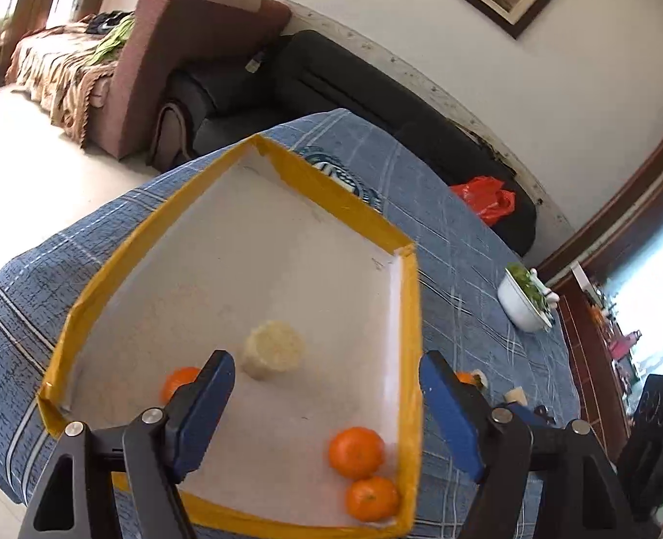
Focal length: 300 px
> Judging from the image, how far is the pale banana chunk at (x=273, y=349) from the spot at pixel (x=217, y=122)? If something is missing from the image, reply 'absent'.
117.3 cm
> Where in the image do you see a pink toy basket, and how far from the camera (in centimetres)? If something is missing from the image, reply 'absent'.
absent
